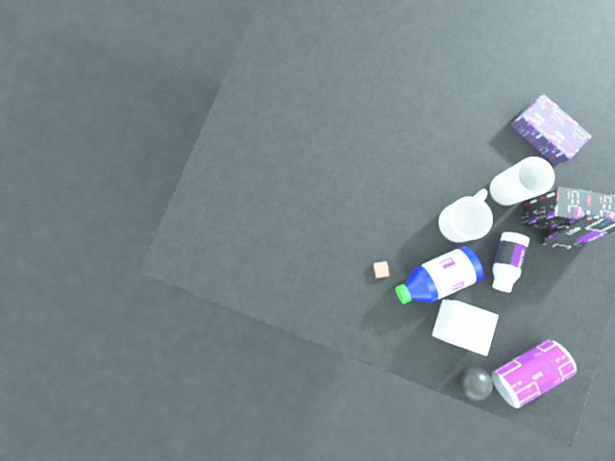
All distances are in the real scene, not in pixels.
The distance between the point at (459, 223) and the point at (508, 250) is 9.7cm.
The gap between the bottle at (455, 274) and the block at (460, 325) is 1.0cm.
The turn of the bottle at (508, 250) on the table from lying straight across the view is 72°.
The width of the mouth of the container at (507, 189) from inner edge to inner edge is 5.9cm.
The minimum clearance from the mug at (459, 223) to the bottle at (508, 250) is 4.1cm.
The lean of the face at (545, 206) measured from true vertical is 0°.
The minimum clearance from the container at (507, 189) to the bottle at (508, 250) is 5.8cm.
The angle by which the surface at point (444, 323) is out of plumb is 0°.
